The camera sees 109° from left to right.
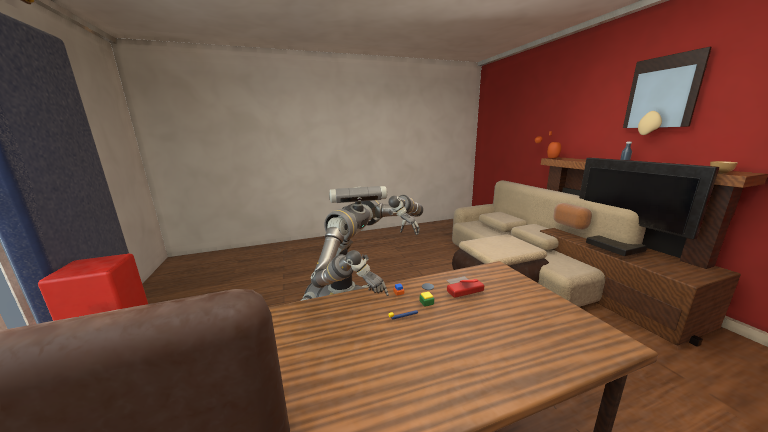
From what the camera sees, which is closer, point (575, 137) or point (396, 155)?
point (575, 137)

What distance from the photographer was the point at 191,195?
12.928 ft

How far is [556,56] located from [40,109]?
5.044 meters

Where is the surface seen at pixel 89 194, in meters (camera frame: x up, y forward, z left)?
(0.179, 2.316, 2.453)

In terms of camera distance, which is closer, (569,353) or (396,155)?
(569,353)

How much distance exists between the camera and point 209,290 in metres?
3.138

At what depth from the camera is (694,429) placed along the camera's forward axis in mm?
1582

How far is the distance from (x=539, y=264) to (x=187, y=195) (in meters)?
4.543

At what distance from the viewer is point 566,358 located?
1.081m

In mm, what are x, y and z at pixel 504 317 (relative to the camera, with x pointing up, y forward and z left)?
(-484, 1327, -575)

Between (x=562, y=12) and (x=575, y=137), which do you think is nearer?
(x=562, y=12)

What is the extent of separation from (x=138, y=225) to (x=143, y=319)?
12.217 ft

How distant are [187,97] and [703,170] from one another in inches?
211.38

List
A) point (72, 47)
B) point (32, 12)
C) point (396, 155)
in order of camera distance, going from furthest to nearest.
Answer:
point (396, 155) → point (72, 47) → point (32, 12)

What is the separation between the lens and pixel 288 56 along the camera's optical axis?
388.4 centimetres

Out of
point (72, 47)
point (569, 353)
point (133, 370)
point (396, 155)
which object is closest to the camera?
point (133, 370)

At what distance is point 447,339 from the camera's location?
1195 millimetres

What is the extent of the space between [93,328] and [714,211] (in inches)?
142.87

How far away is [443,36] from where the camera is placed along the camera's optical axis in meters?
3.483

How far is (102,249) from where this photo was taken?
7.847 feet

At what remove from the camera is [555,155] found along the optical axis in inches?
135.96

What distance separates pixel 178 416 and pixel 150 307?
10.06 inches

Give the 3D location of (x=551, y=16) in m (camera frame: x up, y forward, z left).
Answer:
(2.113, 2.945, -1.774)
